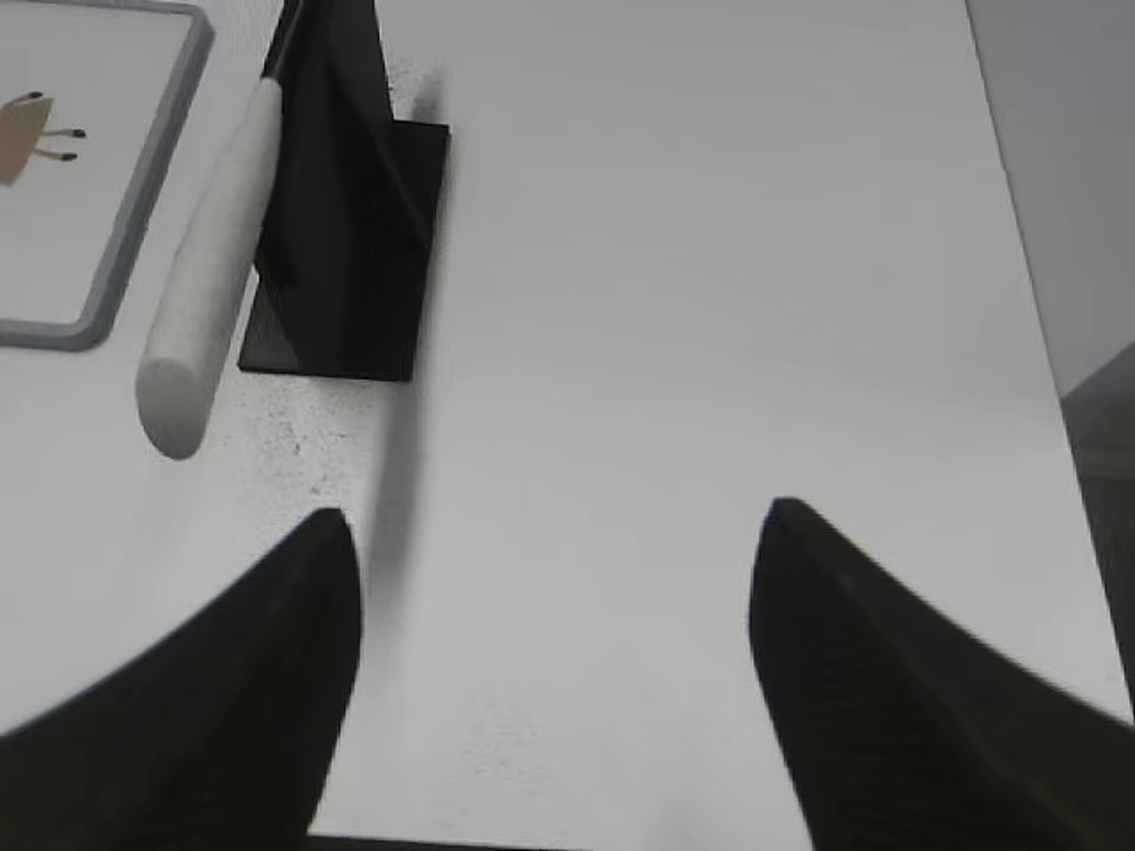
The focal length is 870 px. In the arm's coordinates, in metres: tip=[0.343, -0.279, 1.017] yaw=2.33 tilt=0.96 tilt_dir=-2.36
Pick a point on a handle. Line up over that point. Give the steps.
Handle: pixel (190, 335)
Spot straight below the gripper: (575, 788)
Gap right in the image ~ -0.102 m
Gap up in the image ~ 0.096 m
Image right, in the arm's axes = (cos(yaw), sin(yaw)) = (cos(2.33), sin(2.33)) = (-0.688, 0.725)
Image up, in the arm's axes = (-sin(yaw), cos(yaw)) = (-0.725, -0.688)
Move = gap right * image right + gap up * image up = -0.102 * (-0.688, 0.725) + 0.096 * (-0.725, -0.688) = (0.001, -0.140) m
New position = tip + move = (0.343, -0.279) + (0.001, -0.140) = (0.344, -0.419) m
Length of the move = sqrt(0.001**2 + (-0.140)**2) = 0.140 m
Lined up to begin with (within 0.02 m)? 0.140 >= 0.02, so no
